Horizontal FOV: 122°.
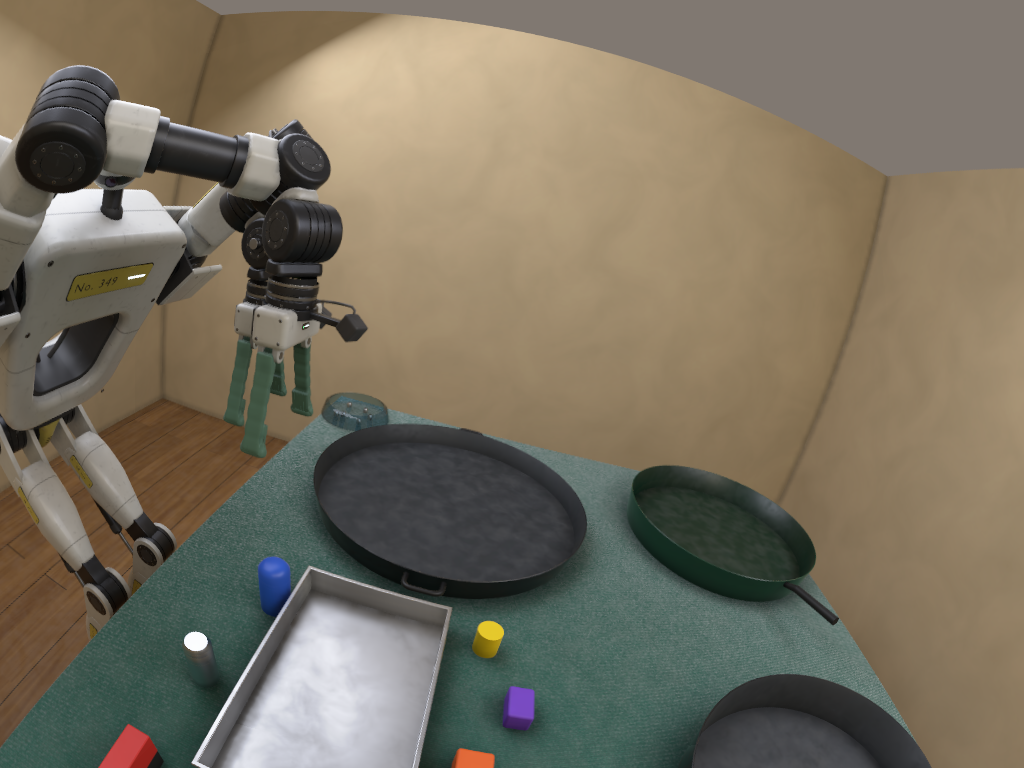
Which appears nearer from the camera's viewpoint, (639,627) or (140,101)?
(639,627)

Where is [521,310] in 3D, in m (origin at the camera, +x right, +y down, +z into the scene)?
(0.046, -0.353, 2.286)

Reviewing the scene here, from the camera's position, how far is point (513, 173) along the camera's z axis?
2.09 meters

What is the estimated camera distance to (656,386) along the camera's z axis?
2.37 m

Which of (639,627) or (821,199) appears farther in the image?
(821,199)

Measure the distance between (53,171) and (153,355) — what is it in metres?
2.72

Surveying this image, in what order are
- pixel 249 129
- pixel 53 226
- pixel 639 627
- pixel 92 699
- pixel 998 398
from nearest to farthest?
1. pixel 92 699
2. pixel 53 226
3. pixel 639 627
4. pixel 998 398
5. pixel 249 129

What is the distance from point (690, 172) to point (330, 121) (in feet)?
5.86

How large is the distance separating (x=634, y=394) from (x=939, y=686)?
1.98 m

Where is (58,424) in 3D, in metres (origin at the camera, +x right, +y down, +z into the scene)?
(-1.105, 0.099, 0.797)

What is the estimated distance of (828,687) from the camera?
0.64 meters

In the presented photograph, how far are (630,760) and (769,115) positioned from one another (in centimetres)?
260.6

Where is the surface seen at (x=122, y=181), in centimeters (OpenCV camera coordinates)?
(-64.0, -33.3, 55.6)

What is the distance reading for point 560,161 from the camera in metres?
2.06

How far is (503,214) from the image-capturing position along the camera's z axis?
7.065 feet

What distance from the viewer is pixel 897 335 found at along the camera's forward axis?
179.9cm

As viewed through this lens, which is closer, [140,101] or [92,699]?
[92,699]

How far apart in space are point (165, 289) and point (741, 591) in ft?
4.97

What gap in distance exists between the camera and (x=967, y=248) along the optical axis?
1353 millimetres

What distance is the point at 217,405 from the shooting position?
252.5 centimetres

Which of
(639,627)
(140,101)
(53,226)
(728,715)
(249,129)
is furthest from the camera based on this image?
(249,129)

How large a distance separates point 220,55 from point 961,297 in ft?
12.76

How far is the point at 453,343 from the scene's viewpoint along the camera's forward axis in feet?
7.71
